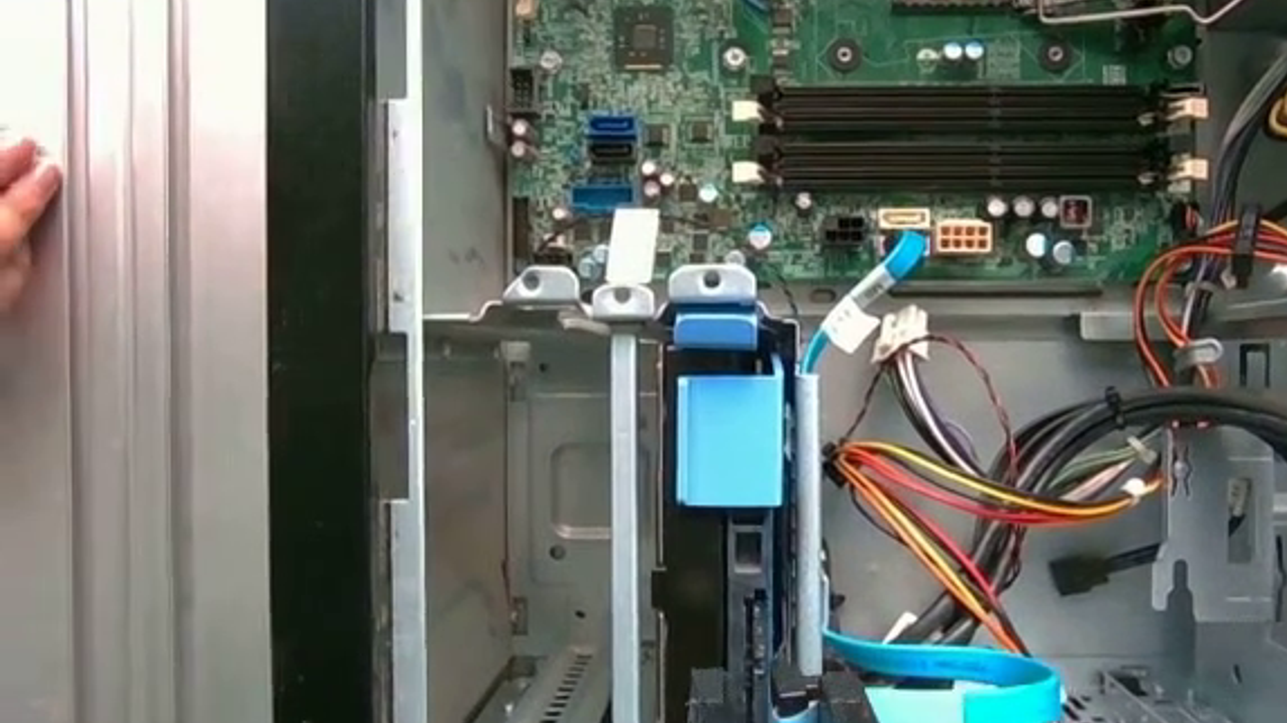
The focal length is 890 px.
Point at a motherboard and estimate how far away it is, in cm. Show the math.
Location: (787, 41)
Edges: (510, 56), (1196, 56)
Span in pixels = 1196 - 510 = 686 px
True span: about 24.2 cm
Depth = focal length * true span / span in pixels = 890 * 24.2 / 686 = 31.4 cm
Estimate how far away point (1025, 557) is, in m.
0.33
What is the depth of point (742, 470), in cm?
17.7
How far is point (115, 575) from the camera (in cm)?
34.1
